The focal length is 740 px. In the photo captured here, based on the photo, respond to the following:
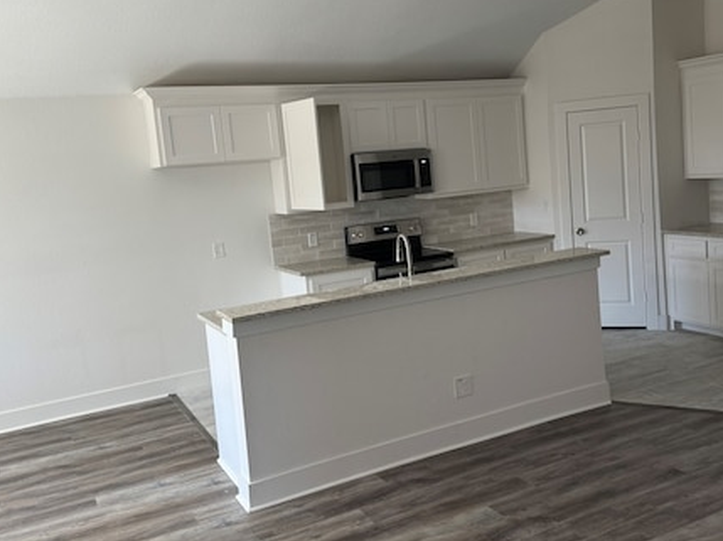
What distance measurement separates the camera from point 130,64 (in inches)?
205

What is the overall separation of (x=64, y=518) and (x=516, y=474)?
229 centimetres

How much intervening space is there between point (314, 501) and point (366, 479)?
0.31 m

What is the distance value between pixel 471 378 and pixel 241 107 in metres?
2.83

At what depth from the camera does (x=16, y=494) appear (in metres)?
4.32

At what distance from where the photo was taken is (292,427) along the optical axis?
380 centimetres

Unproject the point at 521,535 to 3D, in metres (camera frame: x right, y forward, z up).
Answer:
(0.69, 3.20, -1.13)

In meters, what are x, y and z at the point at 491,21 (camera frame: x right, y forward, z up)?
(1.04, 5.84, 2.00)

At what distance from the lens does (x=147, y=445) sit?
483 cm

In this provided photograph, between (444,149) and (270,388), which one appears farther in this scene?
(444,149)

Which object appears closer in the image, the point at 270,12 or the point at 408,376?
the point at 408,376

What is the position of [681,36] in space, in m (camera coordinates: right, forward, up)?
(2.60, 5.80, 1.90)

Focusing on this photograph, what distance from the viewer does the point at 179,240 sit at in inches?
231

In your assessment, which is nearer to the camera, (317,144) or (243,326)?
(243,326)

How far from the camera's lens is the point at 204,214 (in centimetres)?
591

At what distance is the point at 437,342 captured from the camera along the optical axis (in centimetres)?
412

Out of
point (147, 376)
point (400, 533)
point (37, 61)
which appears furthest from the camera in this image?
point (147, 376)

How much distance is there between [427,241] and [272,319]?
3.27 meters

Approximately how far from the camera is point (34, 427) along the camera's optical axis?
18.0 feet

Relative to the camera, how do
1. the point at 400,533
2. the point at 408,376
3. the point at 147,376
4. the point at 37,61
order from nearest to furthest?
the point at 400,533 → the point at 408,376 → the point at 37,61 → the point at 147,376

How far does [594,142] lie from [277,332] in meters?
3.76

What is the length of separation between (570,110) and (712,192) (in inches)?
54.7

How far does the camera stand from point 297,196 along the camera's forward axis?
5969 millimetres
